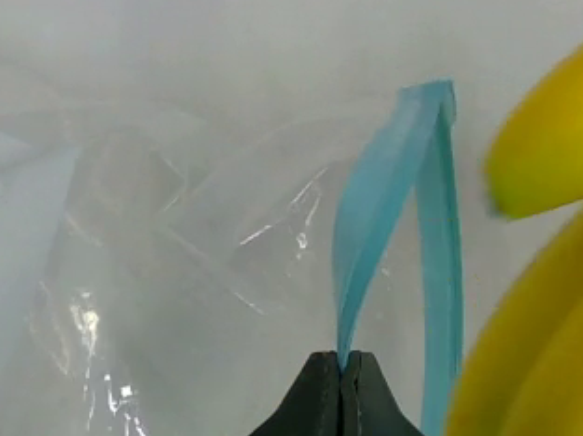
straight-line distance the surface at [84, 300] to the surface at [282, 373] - 3 inches
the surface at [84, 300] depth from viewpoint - 12 inches
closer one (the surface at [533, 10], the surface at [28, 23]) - the surface at [28, 23]
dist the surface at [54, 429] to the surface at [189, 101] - 6 inches
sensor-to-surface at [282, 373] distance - 12 inches
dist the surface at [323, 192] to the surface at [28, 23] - 5 inches
